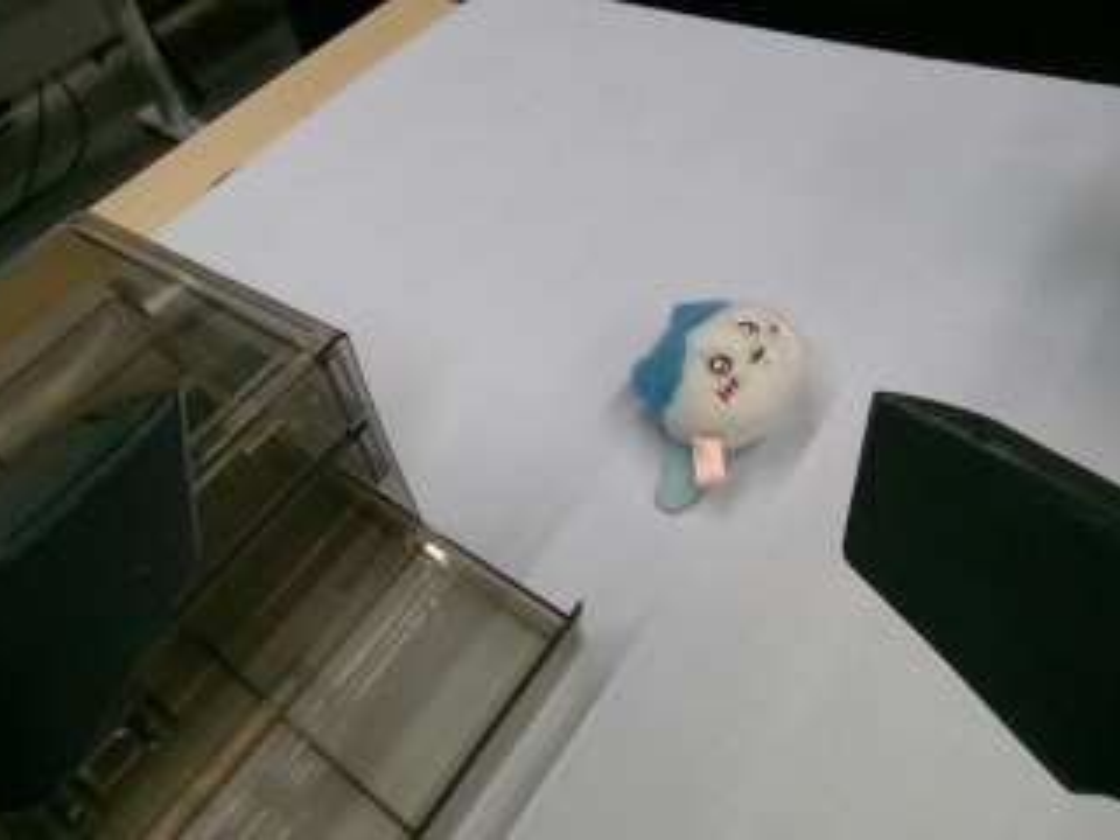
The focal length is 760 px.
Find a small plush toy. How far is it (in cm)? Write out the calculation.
Position in the image: (715, 379)
Edge pixels: (654, 348), (751, 439)
Apparent size = √((751 - 654)² + (439 - 348)²) = 133 px
Physical size ≈ 4.7 cm
Depth = focal length · physical size / apparent size = 760 · 4.7 / 133 = 26.9 cm
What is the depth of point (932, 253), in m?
0.33
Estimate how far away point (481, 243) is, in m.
0.38
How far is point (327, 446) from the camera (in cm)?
22.4
